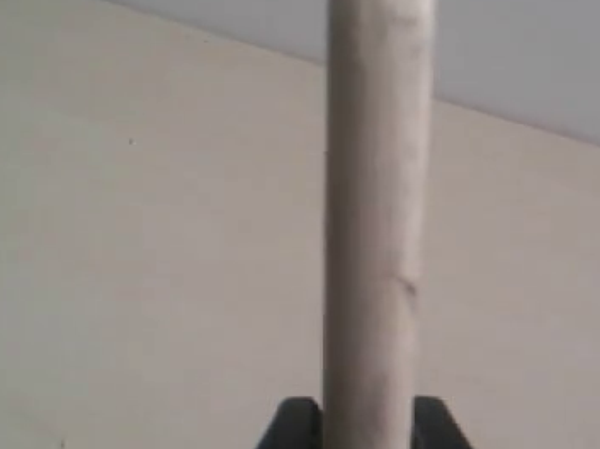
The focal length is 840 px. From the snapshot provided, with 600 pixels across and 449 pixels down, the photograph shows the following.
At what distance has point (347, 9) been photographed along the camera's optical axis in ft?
0.251

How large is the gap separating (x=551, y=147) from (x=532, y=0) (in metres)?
0.079

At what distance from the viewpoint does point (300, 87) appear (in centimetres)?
46.2

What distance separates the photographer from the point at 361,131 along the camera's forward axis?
7.9 cm

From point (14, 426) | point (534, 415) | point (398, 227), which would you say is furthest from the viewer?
point (534, 415)

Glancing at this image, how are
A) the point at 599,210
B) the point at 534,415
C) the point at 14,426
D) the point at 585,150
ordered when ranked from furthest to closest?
the point at 585,150, the point at 599,210, the point at 534,415, the point at 14,426

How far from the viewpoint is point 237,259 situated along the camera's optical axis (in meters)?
0.349

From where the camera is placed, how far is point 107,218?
0.358 metres

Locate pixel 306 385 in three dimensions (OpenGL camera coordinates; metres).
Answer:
(0.003, -0.058, -0.303)

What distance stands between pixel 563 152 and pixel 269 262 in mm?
193

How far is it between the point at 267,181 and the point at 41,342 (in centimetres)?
13.3

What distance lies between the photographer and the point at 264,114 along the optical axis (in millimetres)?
436

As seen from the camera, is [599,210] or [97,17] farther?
[97,17]

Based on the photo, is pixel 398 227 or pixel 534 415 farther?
pixel 534 415

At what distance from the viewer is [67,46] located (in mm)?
460

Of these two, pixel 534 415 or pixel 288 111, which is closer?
pixel 534 415

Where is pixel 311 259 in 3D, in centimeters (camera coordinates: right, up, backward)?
(0.5, -1.5, -35.5)

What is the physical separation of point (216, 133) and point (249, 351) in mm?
141

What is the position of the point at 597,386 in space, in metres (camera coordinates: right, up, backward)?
(0.115, -0.063, -0.319)

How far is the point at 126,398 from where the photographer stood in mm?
289

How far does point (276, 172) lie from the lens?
15.70 inches

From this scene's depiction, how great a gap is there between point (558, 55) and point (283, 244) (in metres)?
0.193

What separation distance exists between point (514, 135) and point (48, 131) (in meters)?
0.240
